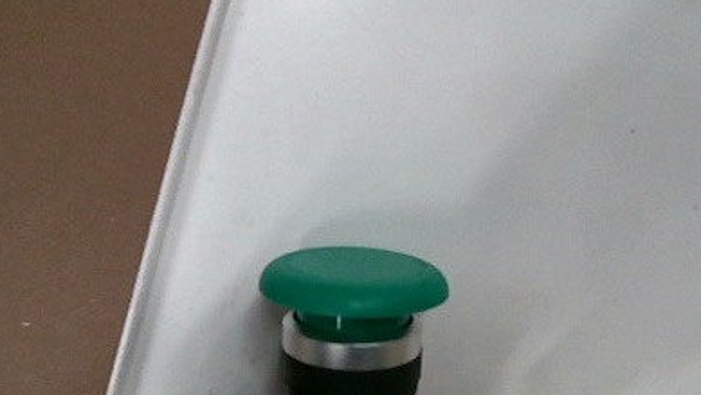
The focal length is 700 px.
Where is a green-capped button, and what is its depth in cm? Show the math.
Location: (348, 294)
Edges: (264, 294), (447, 294)
Span in pixels = 447 - 264 = 183 px
Real span ≈ 3.6 cm
Distance = focal length * real span / span in pixels = 700 * 3.6 / 183 = 13.8 cm
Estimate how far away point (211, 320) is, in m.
0.16
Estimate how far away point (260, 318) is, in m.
0.16
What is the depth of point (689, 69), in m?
0.17
